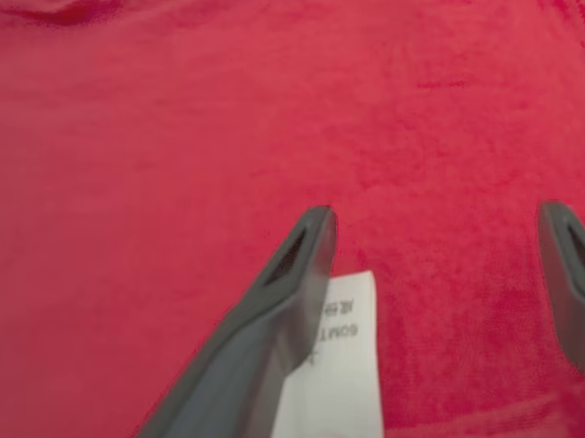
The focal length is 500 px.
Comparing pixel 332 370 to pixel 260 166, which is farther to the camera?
pixel 260 166

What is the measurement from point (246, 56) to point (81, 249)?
0.080 m

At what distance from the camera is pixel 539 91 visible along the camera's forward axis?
127 millimetres

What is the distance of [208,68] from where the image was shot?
184 mm

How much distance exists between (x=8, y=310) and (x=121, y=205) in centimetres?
3.8

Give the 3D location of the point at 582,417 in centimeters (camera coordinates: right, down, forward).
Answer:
(5.2, 3.7, 8.4)

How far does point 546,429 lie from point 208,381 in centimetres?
6.0

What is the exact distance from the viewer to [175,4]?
0.205 m

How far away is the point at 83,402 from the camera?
0.423ft

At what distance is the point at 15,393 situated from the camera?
0.452 feet

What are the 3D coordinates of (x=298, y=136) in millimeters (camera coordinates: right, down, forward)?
(2, -24, 151)

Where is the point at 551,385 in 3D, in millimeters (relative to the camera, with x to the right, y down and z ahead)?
(48, 32, 89)

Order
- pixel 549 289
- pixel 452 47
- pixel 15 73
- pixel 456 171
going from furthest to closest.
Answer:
pixel 15 73, pixel 452 47, pixel 456 171, pixel 549 289

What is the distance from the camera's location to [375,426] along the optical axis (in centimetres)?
9.6

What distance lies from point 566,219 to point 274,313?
0.057m

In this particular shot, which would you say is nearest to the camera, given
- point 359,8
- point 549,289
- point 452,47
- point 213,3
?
point 549,289

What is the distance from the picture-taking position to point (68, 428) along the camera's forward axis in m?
0.127

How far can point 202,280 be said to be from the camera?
0.443 ft

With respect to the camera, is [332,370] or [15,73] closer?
[332,370]

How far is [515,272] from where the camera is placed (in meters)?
0.104

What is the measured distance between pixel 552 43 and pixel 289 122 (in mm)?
84

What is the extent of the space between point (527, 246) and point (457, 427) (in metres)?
0.041

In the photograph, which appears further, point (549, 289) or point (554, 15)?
point (554, 15)
